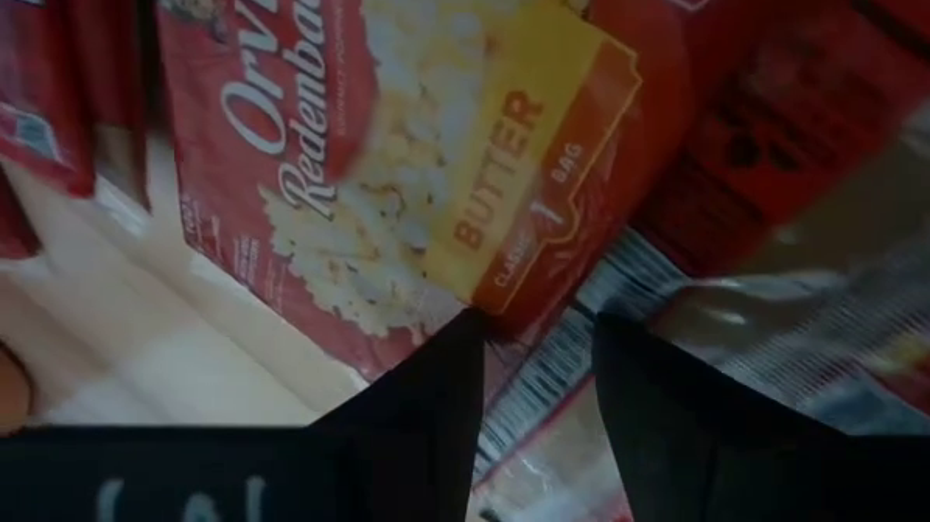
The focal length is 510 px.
[request] What lateral correction lines the TCP up with the red bag at pixel (x=42, y=125)? Reply in plain English.
[reply] About 12.9 cm to the left, I think.
[request] gripper pushed 9 cm where it points... still short of the red bag at pixel (x=42, y=125)?
[reply] No.
